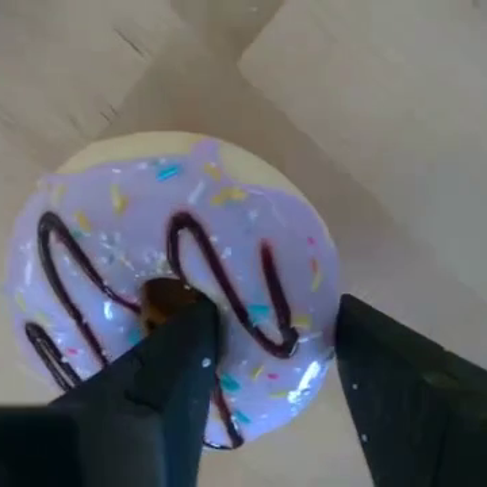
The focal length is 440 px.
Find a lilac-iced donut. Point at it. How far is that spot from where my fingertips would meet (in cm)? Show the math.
Where the fingertips would meet: at (284, 317), depth ≈ 10.9 cm
Lilac-iced donut: at (169, 271), depth ≈ 8.9 cm
Ahead = object depth − fingertip depth = 8.9 − 10.9 = -2.0 cm
Right of the fingertips ≈ -2.5 cm
Down from the fingertips ≈ -1.3 cm
Distance = √(ahead² + right² + down²) = √((-2.0)² + (-2.5)² + (-1.3)²) = 3.5 cm
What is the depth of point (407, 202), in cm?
10.8
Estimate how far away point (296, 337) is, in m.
0.093
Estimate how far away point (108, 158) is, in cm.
8.8
